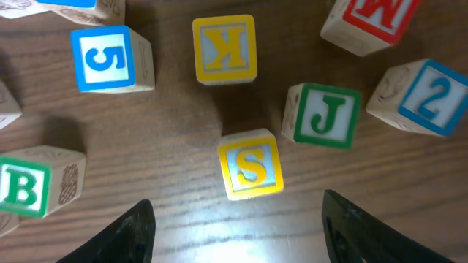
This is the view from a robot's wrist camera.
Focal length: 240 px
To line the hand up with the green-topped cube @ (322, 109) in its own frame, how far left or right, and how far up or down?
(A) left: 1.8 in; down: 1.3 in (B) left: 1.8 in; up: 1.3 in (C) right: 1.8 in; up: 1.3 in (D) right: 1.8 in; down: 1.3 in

C

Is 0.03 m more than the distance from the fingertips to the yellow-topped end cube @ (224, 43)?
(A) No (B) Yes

A

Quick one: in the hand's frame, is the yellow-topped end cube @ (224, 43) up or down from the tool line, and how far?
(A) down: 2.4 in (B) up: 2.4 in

B

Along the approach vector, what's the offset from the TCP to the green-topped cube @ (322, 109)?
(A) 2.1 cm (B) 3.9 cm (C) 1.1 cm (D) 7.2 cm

B

